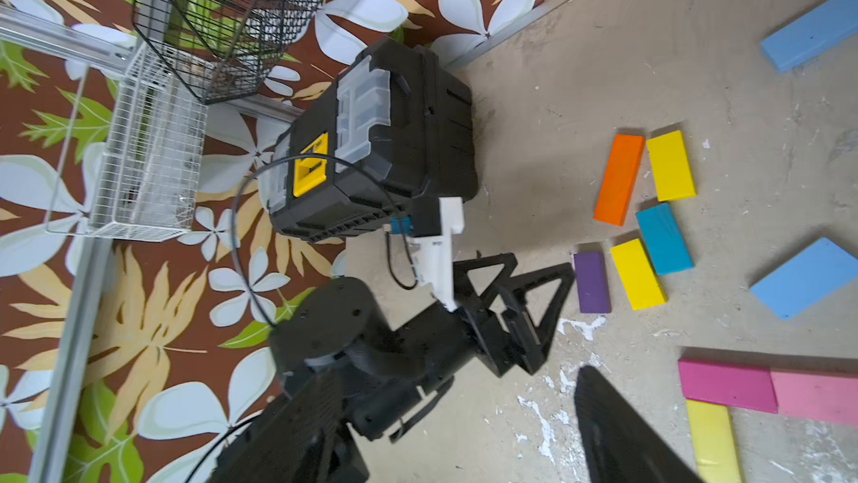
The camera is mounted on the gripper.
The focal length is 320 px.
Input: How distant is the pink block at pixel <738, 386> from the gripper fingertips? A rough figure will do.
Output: ~12 inches
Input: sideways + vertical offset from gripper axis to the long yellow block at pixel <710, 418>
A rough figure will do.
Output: 8 inches to the right / 7 inches down
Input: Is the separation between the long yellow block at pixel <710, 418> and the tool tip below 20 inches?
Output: yes
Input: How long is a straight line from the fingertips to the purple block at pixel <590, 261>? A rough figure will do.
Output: ~12 inches
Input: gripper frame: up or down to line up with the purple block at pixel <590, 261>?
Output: down
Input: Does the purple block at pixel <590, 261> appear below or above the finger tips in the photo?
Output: above
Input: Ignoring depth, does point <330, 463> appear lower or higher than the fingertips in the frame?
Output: lower
